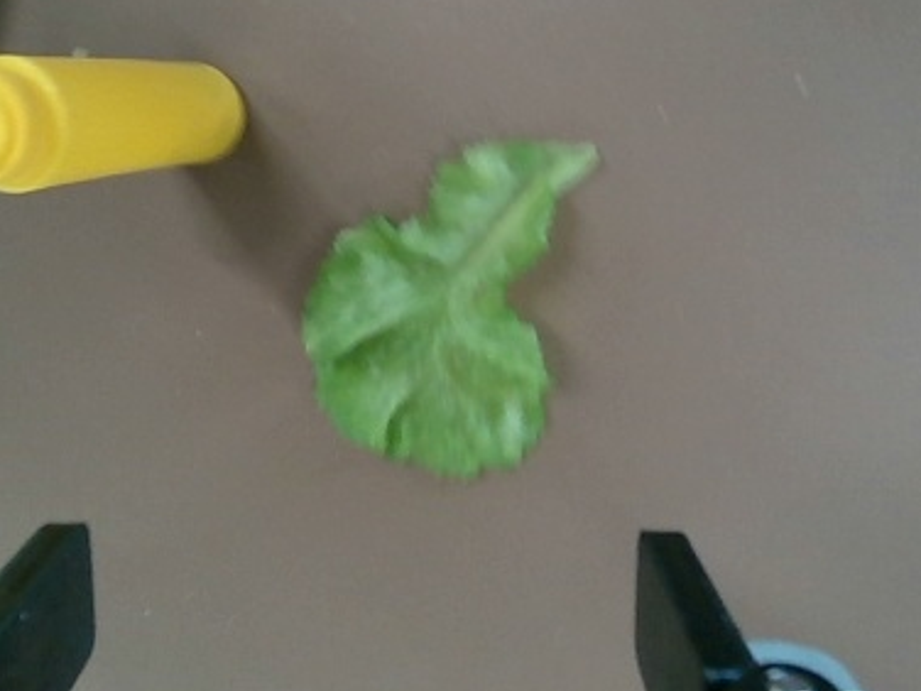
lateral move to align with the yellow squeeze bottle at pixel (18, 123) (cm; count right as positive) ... -12.5
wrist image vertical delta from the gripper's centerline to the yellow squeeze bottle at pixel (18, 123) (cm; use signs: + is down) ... -7.0
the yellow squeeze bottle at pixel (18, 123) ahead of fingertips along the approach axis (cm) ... 15.8
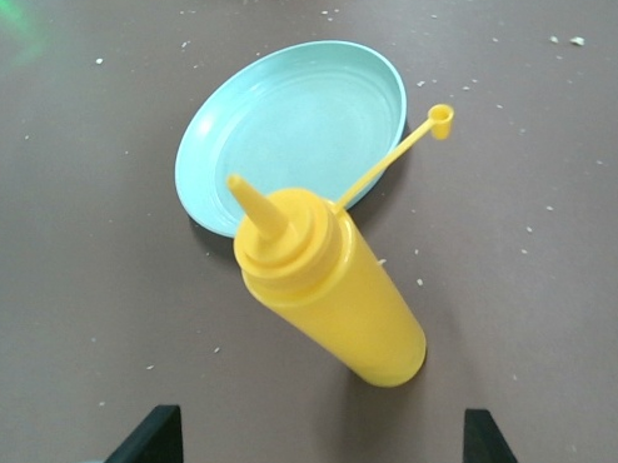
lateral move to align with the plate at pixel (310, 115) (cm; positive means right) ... -2.8
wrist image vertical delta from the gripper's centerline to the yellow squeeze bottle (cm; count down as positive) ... -5.1
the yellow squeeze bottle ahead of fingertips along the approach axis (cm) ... 1.0
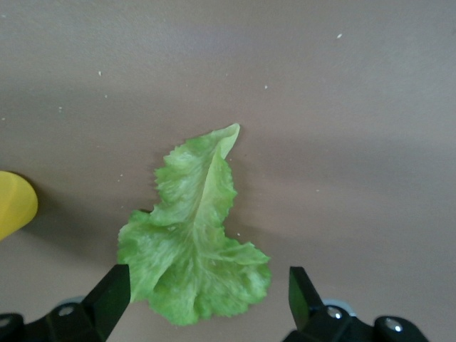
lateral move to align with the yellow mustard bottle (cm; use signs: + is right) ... -14.4
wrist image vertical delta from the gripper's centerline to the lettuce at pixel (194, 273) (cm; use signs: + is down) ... +2.8
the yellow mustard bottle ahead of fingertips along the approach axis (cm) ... 4.2
